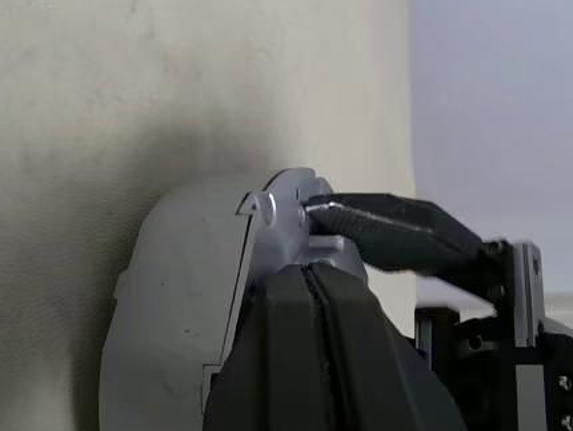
In camera coordinates, pixel column 85, row 48 has a depth of 0.11 m.
In camera coordinates, pixel column 20, row 6 has a depth of 0.09 m.
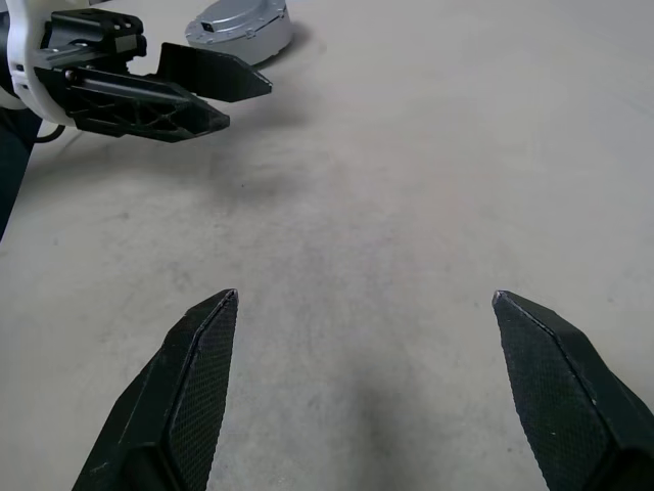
In camera coordinates, pixel column 410, row 466 has a depth of 0.13 m.
In camera coordinates, pixel column 342, row 207 has a depth of 0.22 m.
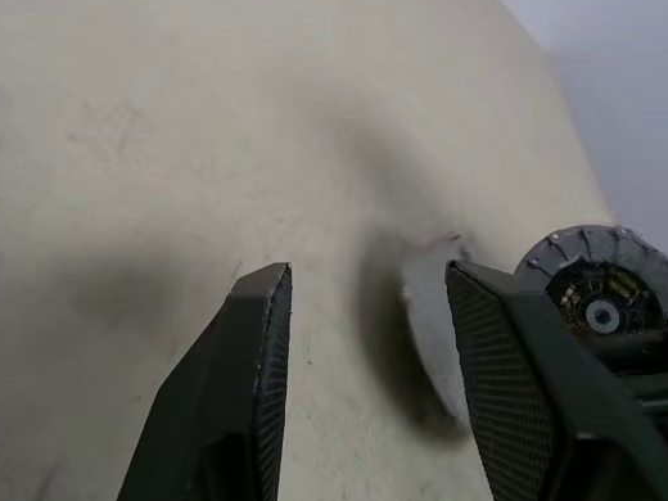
In camera coordinates, pixel column 132, row 319 has a depth of 0.12 m.
In camera coordinates, pixel column 335, row 328 has a depth of 0.18 m.
